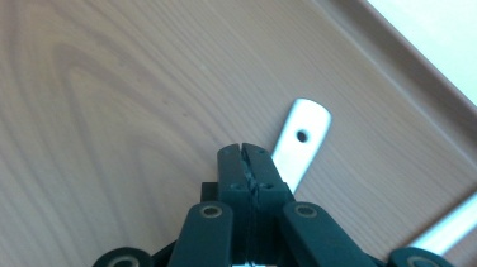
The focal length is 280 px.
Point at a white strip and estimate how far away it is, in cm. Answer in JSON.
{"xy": [444, 234], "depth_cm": 11.4}
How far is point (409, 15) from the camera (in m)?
0.14
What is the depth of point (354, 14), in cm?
13.1
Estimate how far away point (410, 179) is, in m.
0.12
